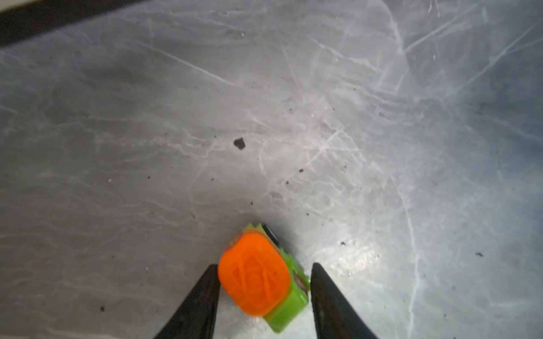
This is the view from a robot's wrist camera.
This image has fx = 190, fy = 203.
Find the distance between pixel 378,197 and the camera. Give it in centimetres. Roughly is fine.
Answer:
12 centimetres
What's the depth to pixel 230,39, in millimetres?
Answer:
120 millimetres
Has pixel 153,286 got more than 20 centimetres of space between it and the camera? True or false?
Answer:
false
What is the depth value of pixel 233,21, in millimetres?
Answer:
121 millimetres
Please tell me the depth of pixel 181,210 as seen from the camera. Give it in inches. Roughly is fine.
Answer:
4 inches
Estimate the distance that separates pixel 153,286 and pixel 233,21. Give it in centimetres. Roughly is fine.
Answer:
16 centimetres
